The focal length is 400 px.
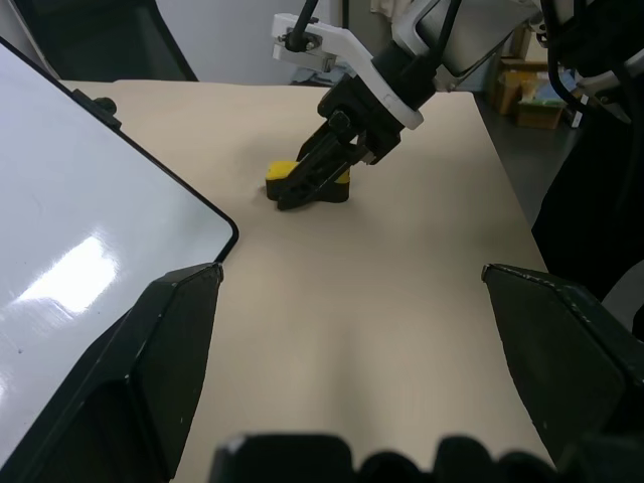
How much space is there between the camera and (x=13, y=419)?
138 mm

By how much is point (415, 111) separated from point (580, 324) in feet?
0.74

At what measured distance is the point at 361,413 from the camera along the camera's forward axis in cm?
17.0

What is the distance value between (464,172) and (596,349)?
314 mm

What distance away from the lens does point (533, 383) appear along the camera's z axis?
0.08m

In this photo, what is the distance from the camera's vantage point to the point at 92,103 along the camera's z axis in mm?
252

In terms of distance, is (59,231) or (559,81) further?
(559,81)

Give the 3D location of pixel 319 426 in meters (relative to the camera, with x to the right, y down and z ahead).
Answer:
(-0.002, 0.075, 0.165)

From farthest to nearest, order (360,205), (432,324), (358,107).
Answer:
(360,205) → (358,107) → (432,324)

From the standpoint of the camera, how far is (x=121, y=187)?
0.23 metres

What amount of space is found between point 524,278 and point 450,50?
0.665ft

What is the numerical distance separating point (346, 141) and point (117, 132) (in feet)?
0.49

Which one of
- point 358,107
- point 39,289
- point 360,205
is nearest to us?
point 39,289

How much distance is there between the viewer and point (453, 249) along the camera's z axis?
0.869 feet

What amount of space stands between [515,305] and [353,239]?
0.19 meters

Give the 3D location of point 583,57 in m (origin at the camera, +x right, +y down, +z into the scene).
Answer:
(0.152, -0.111, 0.229)

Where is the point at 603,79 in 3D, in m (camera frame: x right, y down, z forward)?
(0.168, -0.100, 0.235)

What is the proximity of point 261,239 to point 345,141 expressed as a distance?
0.09 meters

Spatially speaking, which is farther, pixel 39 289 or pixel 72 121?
pixel 72 121

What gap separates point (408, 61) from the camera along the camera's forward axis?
0.25 m

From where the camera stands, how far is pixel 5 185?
0.624 ft

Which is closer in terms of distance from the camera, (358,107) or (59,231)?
(59,231)

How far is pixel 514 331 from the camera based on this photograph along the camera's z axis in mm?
87
